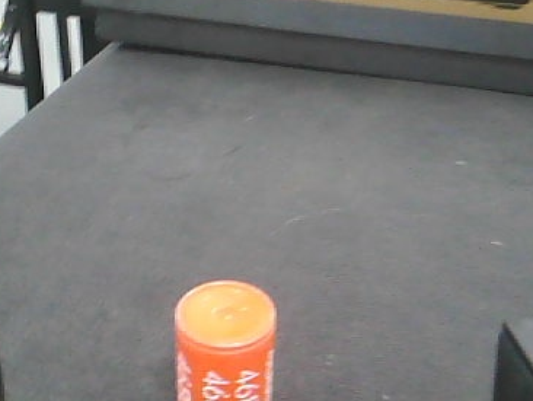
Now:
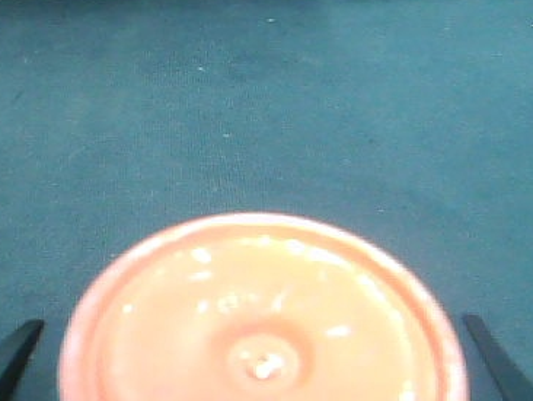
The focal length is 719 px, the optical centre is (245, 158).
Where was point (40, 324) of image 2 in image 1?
on the gripper
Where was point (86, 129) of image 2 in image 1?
[310, 198]
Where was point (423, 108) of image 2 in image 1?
out of view
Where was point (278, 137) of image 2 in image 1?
out of view
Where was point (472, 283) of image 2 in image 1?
out of view
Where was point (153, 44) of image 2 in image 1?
[400, 130]
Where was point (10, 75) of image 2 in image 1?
[230, 130]
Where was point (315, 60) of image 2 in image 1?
out of view
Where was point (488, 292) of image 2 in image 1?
out of view
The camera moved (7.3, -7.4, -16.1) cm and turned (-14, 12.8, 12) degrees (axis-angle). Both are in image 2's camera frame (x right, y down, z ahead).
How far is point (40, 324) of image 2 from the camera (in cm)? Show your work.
In image 1: it moves with the camera, so can't triangulate
Estimated depth ≈ 11.2 cm
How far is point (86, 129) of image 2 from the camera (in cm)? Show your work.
In image 1: (310, 198)
Lens distortion: small
Corrected for the turn = (310, 198) rotated by (14, -12.8, -12) degrees = (137, 23)
Parallax in y = 23 − 129 = -106 px
Pixels from centre = 23 − 158 = -135 px
Depth = (focal length × move down − pixels from centre × move ahead) ÷ parallax = (719 × (-7.4) − (-135) × (-16.1)) ÷ (-106) = (-5320.6 − 2173.5) ÷ (-106) = -7494.1 ÷ (-106) = 70.7 cm
